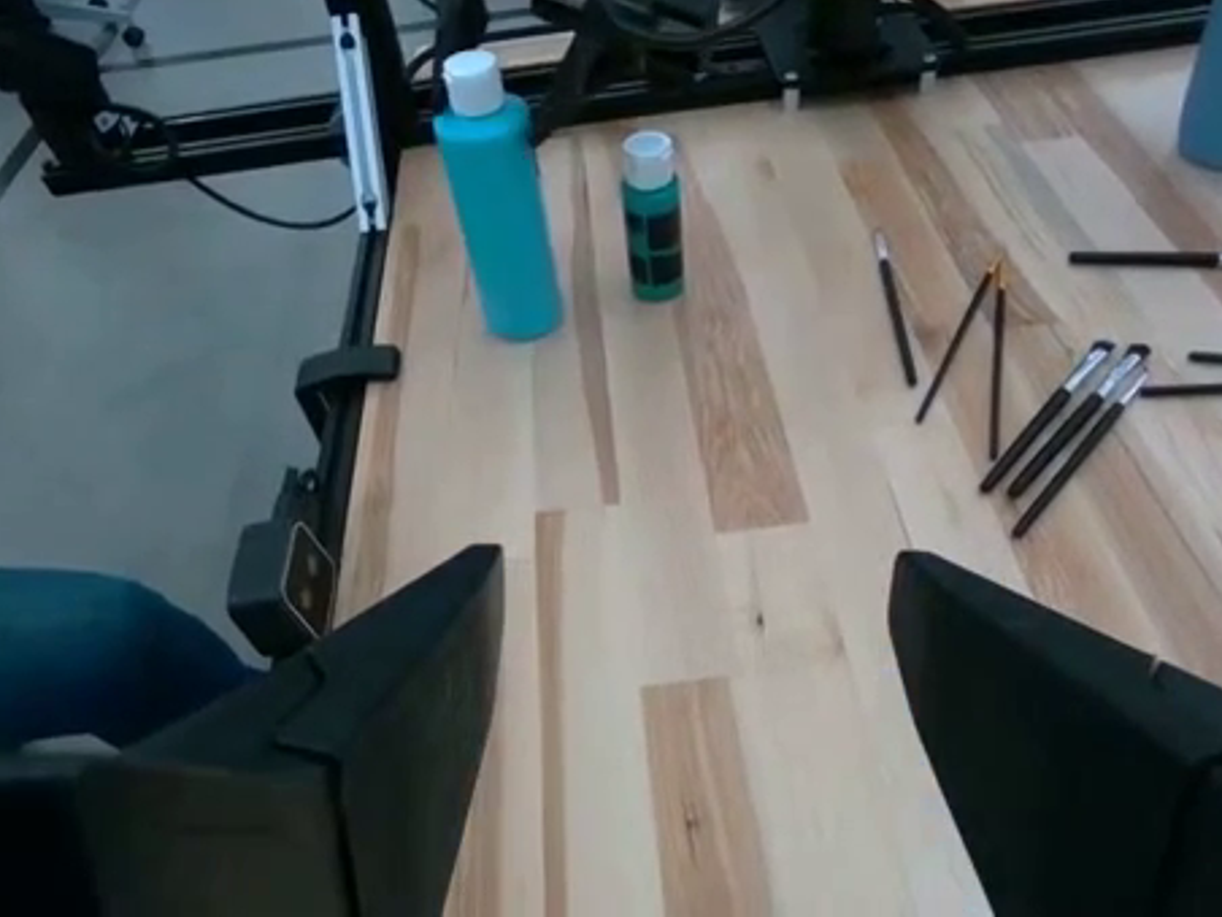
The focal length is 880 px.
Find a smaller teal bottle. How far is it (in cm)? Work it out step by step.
Location: (650, 215)
Edges: (649, 130), (655, 301)
Size in pixels = sqrt((655 - 649)^2 + (301 - 130)^2) = 171 px
Actual size: about 10.2 cm
Distance = focal length * actual size / size in pixels = 880 * 10.2 / 171 = 52.5 cm
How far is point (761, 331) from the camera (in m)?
0.523
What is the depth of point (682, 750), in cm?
36.1
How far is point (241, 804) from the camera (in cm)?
4.8
